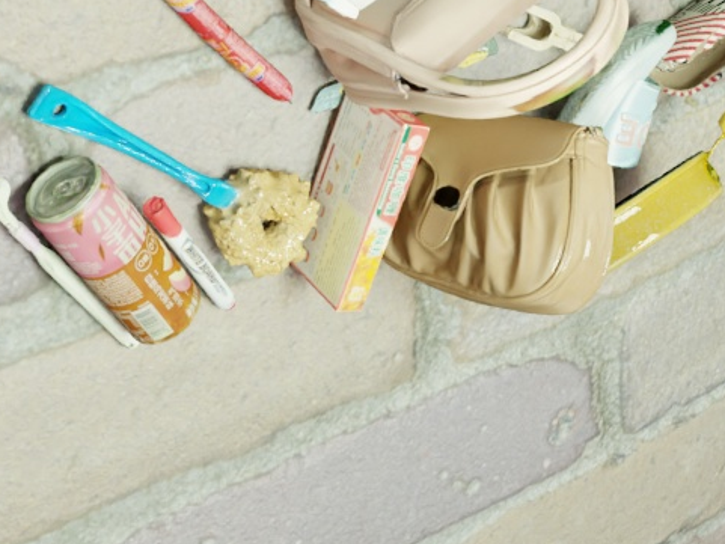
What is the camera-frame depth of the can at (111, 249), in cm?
94.9
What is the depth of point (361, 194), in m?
1.023
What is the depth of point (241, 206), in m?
0.955
